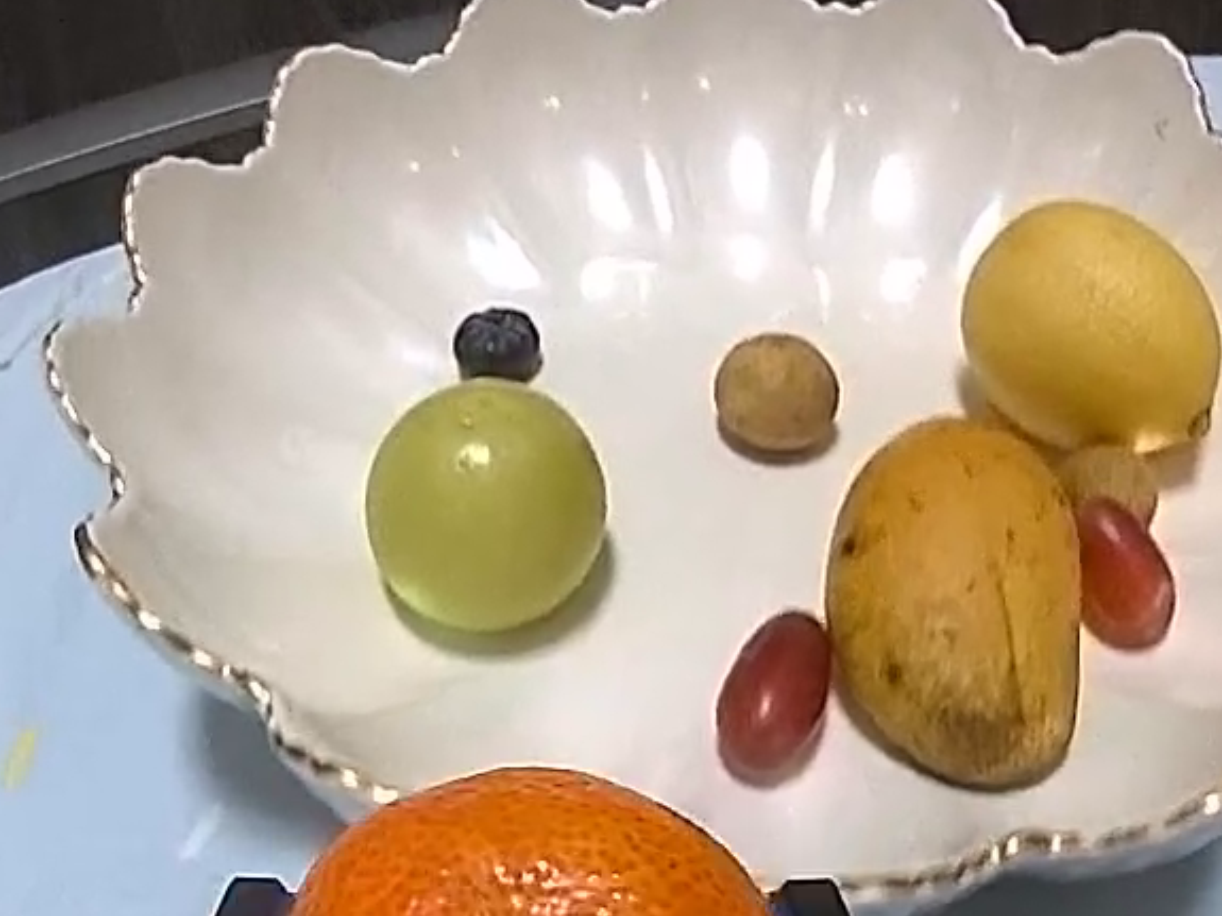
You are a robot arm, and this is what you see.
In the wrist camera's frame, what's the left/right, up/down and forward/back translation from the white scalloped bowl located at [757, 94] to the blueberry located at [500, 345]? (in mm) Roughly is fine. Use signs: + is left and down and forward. (70, 79, -32)
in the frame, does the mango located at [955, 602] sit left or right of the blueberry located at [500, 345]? right
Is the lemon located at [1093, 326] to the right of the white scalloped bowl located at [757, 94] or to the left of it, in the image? right
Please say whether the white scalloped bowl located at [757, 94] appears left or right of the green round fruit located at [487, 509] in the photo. right
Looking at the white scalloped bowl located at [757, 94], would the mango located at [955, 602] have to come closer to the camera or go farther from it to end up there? farther
